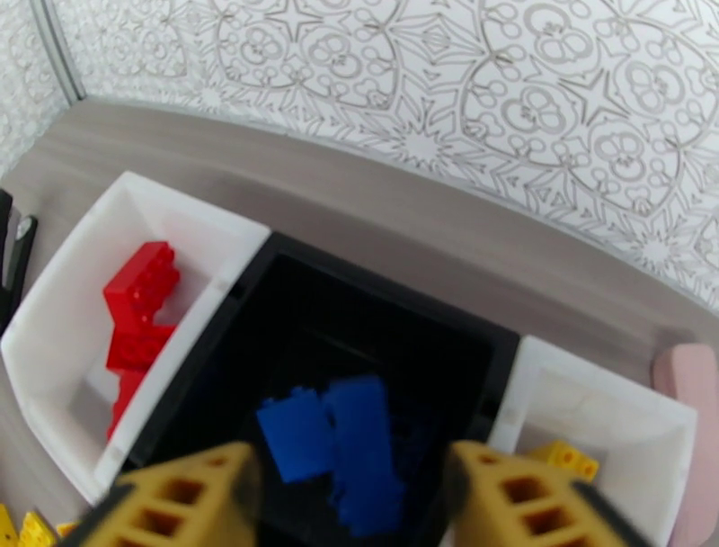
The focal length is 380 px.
straight-line distance the blue legos at column 337, row 442 to point column 409, row 178 ... 8.4 in
depth reading for the black tray at column 386, row 286 ... 6.1 in
nearer to lens (the yellow brick at column 564, row 457 / point column 507, row 209) ... the yellow brick at column 564, row 457
